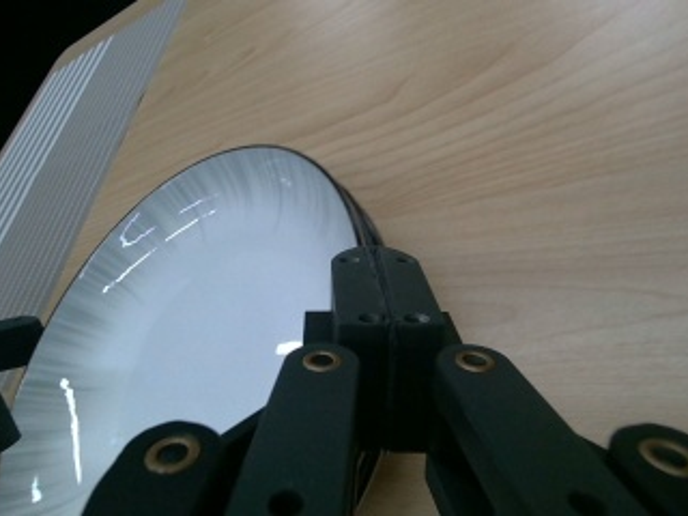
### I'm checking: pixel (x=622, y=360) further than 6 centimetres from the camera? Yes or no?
yes

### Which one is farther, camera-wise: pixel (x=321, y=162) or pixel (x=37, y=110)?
pixel (x=37, y=110)

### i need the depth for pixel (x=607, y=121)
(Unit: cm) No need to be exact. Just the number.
17

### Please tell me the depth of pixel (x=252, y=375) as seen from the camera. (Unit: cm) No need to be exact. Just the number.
18

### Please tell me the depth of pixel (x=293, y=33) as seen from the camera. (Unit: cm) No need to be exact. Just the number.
33

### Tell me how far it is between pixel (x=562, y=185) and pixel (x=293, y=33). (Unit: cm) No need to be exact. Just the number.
24

